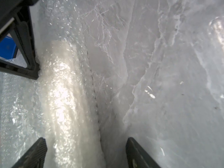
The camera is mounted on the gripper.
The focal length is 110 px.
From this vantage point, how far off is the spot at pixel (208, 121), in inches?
The depth is 4.7 in.
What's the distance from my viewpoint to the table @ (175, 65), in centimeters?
Somewhere near 13.4 cm.
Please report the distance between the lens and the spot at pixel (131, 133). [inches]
Estimated at 5.6 in.
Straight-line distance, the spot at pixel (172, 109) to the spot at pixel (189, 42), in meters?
Estimated: 0.066 m.
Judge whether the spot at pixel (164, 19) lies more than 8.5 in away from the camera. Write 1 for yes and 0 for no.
0
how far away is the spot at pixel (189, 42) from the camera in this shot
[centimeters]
Around 13.2 cm.
